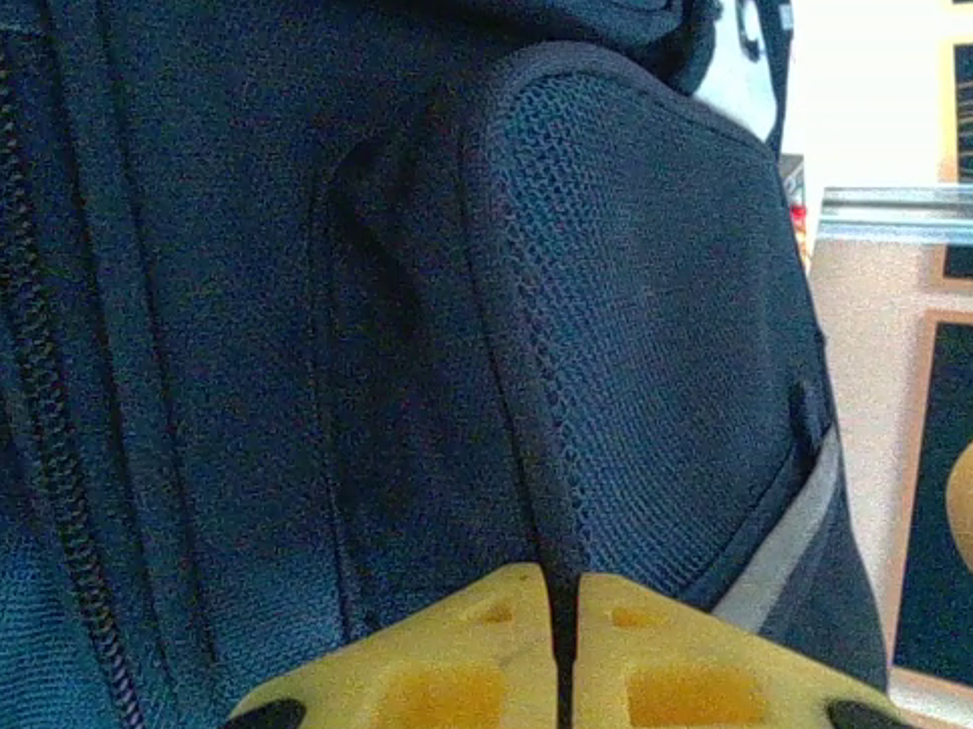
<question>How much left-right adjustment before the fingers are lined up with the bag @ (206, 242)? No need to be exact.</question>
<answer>0.05 metres left</answer>
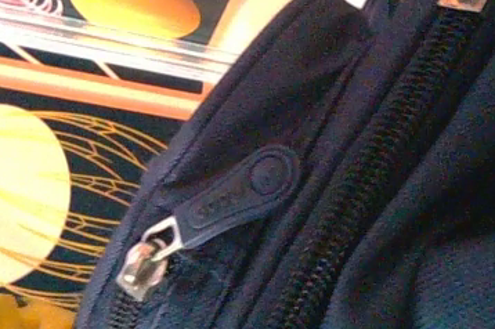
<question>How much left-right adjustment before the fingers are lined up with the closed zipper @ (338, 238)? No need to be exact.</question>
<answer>0.02 metres right</answer>
